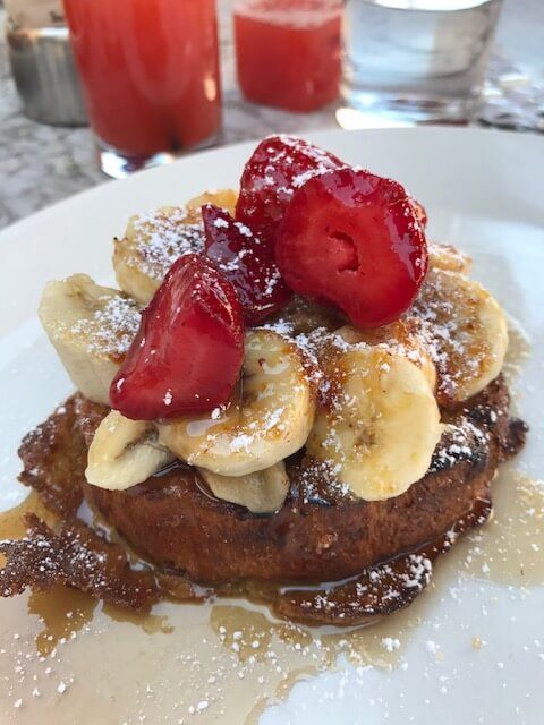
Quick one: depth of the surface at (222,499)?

277 millimetres, roughly.

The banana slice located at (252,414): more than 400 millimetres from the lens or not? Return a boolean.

false

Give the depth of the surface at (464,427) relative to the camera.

Depth: 292 millimetres.

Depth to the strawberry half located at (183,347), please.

Around 256 millimetres.

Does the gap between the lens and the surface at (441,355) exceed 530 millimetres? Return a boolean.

false

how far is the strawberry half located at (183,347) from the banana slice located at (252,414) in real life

They're about 22 millimetres apart.

